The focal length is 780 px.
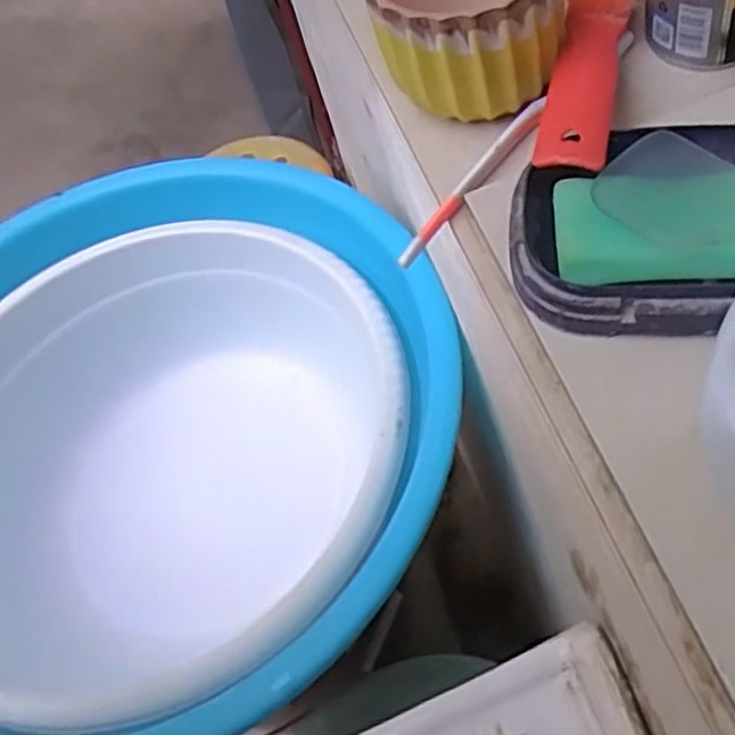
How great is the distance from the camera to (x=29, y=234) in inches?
29.16

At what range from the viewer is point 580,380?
1.027 feet

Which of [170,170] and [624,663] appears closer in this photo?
[624,663]

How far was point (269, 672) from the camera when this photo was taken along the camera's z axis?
1.712 feet

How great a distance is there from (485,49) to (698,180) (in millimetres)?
116

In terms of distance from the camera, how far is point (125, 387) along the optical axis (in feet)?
2.643

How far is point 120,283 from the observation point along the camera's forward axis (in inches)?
30.40

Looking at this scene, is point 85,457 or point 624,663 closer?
point 624,663

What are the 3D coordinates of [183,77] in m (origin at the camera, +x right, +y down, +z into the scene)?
(-0.410, -0.658, 1.766)

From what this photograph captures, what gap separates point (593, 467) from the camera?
0.303 m

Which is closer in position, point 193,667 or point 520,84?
point 520,84

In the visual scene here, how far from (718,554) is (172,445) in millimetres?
628

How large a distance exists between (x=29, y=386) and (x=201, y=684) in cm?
34.6

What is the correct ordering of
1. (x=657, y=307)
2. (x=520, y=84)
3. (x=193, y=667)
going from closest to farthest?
(x=657, y=307) → (x=520, y=84) → (x=193, y=667)

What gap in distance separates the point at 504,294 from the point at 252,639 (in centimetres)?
32.2

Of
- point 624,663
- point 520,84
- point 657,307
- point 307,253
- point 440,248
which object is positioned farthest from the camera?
point 307,253

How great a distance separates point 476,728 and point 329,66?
38.53 inches

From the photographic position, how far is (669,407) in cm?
28.7

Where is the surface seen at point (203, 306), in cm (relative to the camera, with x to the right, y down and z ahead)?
(-15.4, -6.5, 79.5)

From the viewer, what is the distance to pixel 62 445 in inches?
30.92

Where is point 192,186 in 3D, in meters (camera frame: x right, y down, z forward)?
(-0.157, -0.170, 0.734)

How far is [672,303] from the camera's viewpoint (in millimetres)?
291

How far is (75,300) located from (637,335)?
0.593m
